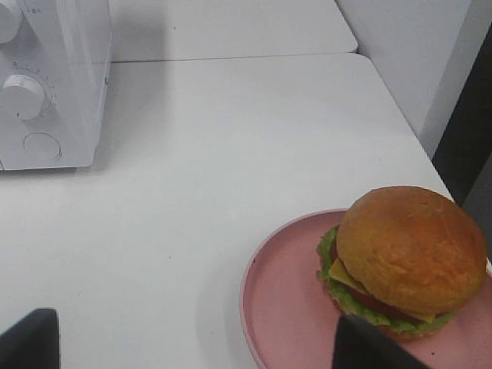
Is the burger located at <407, 251> on the left or right of the gripper as seen in the photo?
=> Right.
In this wrist-cam shot, is the pink plate located at <289, 315> right of the fingers? Yes or no?
=> Yes.
After a 4in push forward along its pointing axis, is the end effector still shy of the pink plate located at <289, 315>? Yes or no?
=> Yes.
Is the gripper going to be short of the burger located at <407, 251> even after moving 4in in the direction it points? Yes or no?
=> Yes.
